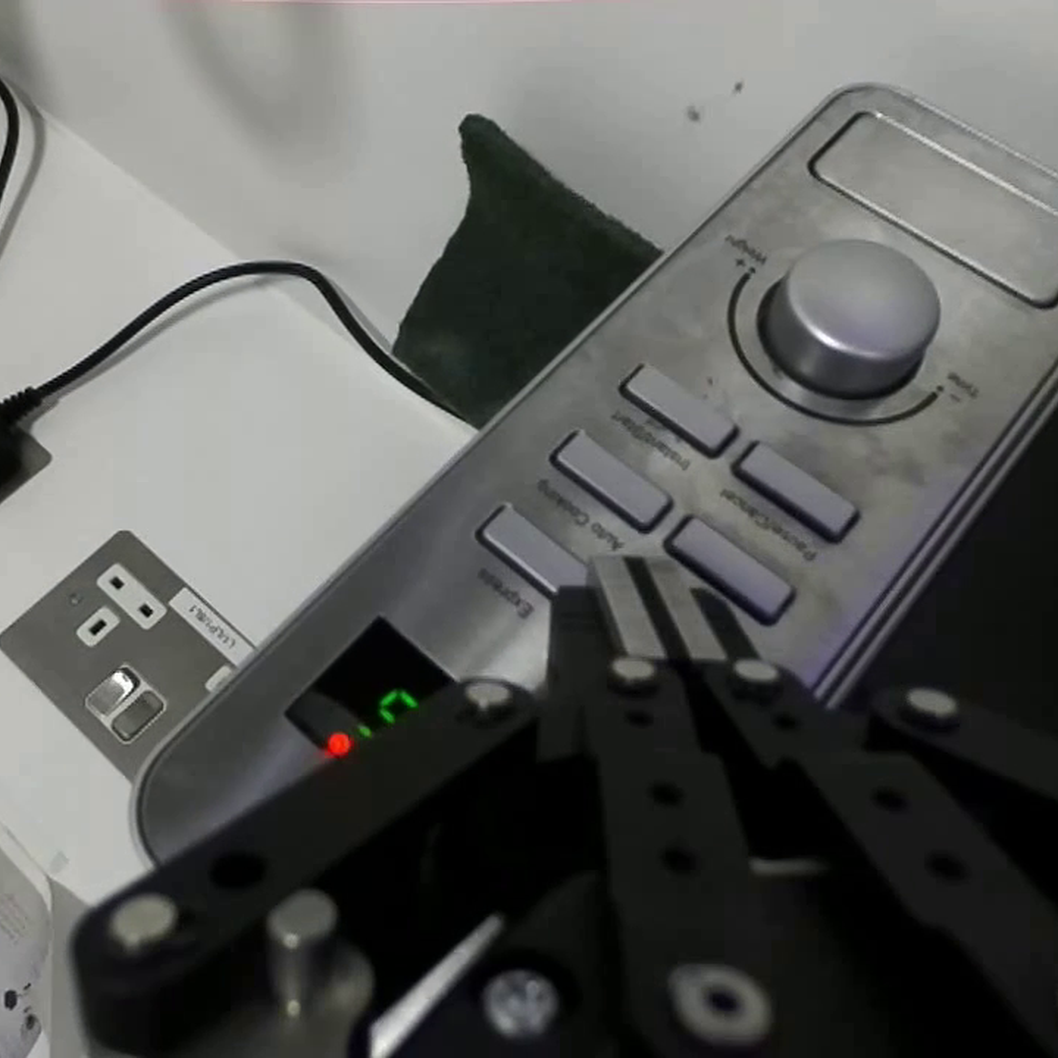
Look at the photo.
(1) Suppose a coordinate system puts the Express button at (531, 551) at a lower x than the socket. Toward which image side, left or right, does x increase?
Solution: Left.
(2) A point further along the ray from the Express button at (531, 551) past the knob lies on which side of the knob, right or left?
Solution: Right.
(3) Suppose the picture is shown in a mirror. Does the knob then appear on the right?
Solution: No.
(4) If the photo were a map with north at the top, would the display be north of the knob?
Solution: No.
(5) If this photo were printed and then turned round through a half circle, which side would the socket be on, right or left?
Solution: Right.
